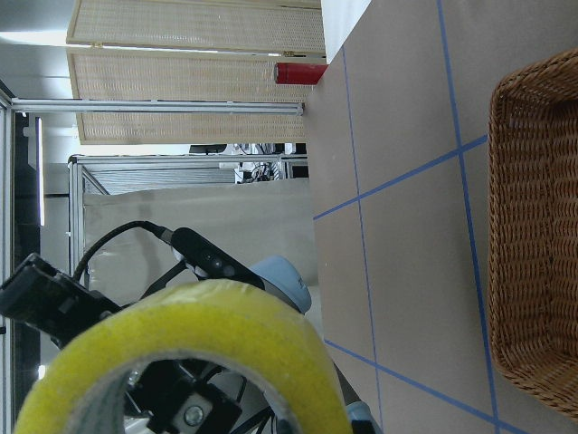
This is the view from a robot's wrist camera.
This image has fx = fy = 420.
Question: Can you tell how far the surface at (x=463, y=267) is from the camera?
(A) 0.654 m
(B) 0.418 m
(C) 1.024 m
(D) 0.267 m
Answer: A

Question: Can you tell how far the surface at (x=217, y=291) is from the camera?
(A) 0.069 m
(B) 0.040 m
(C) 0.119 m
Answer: C

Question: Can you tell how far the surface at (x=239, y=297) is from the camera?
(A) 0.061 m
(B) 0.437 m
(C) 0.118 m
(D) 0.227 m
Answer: C

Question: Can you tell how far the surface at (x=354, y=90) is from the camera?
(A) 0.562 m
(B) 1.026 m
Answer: B

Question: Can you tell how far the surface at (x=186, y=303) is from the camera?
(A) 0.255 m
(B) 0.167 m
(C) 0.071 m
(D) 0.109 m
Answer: D

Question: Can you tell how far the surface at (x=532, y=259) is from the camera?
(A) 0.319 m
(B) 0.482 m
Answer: B

